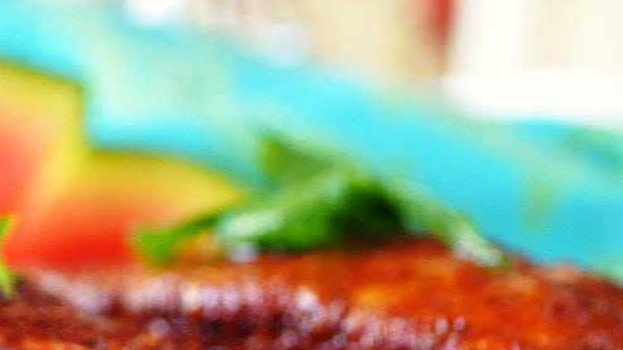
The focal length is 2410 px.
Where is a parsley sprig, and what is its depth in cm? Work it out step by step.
Location: (320, 211)
Opposite edges: (135, 234), (496, 246)
Span in the image = sqrt((496 - 135)^2 + (246 - 234)^2) = 361 px
Physical span ≈ 6.5 cm
Distance = focal length * physical span / span in the image = 2410 * 6.5 / 361 = 43.4 cm
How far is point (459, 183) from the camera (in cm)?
55.8
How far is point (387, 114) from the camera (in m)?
0.575
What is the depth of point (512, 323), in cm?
37.5
